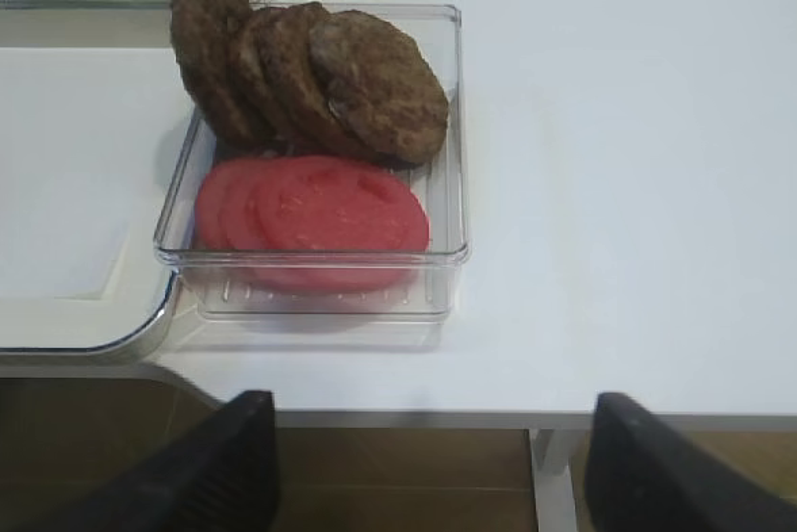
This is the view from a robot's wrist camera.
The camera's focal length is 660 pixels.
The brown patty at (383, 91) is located 0.267 m from the end effector's fingertips.
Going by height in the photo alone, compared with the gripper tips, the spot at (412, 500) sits lower.
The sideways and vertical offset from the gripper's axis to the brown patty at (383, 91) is 0.026 m left and 0.044 m up.
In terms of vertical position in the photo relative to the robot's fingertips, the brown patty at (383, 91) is further up.
